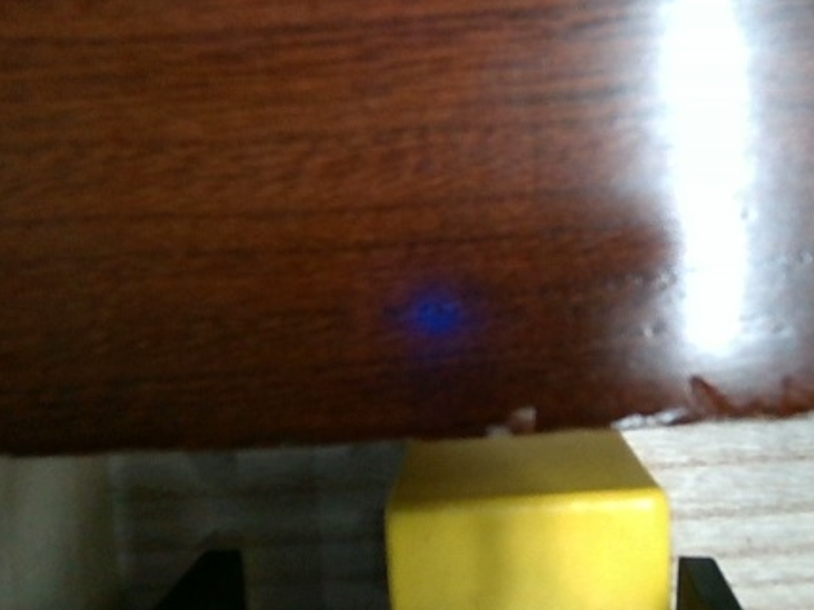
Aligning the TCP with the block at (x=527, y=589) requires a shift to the right.
